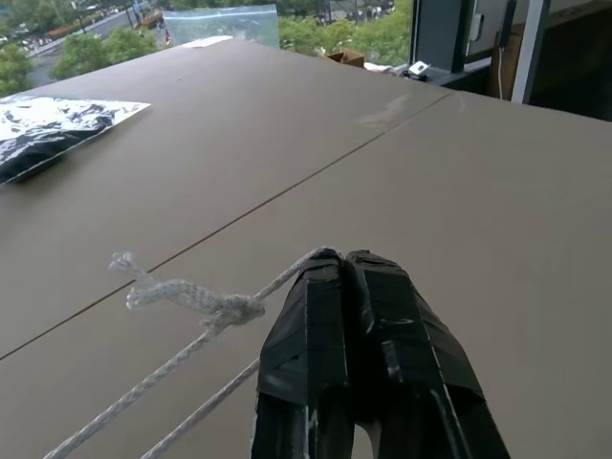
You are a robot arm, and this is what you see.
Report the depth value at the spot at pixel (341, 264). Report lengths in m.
0.088 meters
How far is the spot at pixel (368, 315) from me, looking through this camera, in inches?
2.6 inches
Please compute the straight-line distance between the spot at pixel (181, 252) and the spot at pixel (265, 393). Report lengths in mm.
153 millimeters
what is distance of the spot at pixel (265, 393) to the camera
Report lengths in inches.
2.4 inches
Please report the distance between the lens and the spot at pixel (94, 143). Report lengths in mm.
340 millimeters
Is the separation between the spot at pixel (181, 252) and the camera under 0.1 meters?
nope
